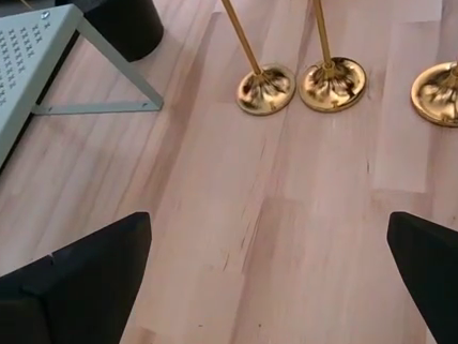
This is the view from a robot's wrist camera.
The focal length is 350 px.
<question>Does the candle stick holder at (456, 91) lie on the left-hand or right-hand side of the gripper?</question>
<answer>right</answer>
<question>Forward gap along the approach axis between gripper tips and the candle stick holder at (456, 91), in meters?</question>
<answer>roughly 0.201 metres</answer>
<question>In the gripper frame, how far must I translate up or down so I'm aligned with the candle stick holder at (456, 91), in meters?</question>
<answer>up 0.019 metres</answer>
